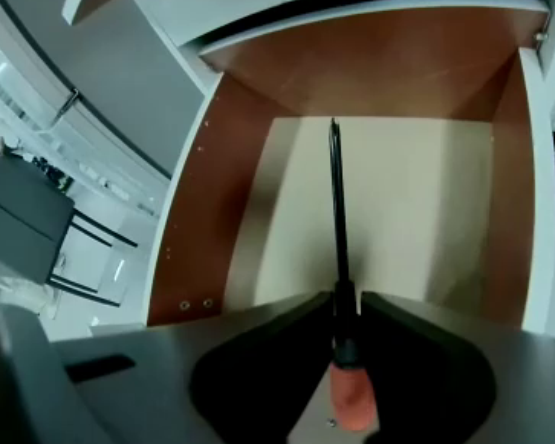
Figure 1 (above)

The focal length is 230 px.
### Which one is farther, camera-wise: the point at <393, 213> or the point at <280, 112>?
the point at <280, 112>

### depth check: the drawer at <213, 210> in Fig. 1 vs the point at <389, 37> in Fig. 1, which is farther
the drawer at <213, 210> in Fig. 1

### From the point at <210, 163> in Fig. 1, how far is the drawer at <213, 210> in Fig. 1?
50 millimetres

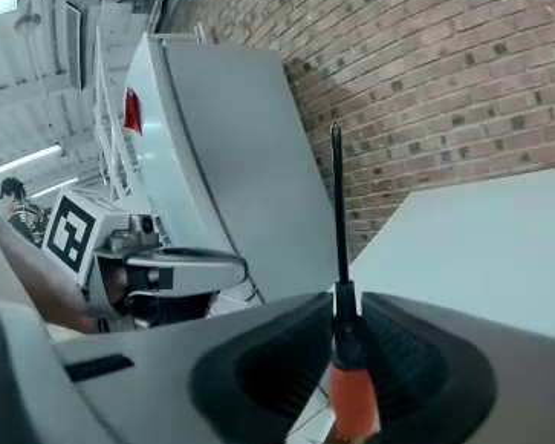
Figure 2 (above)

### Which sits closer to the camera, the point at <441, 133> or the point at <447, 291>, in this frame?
the point at <447, 291>

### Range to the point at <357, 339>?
114 millimetres

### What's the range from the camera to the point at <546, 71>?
270 millimetres

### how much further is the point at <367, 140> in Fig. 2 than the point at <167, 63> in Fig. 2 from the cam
268 millimetres

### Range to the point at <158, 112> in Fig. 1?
458 millimetres

